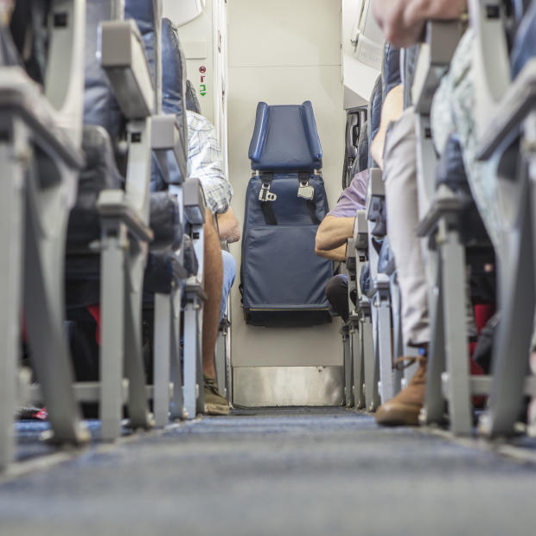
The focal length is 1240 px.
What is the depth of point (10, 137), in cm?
165.6
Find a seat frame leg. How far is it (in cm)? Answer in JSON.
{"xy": [2, 283], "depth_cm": 164.0}
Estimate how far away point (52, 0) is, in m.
2.018
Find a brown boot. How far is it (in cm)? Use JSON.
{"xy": [405, 401], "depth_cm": 230.3}
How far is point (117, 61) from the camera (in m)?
2.099
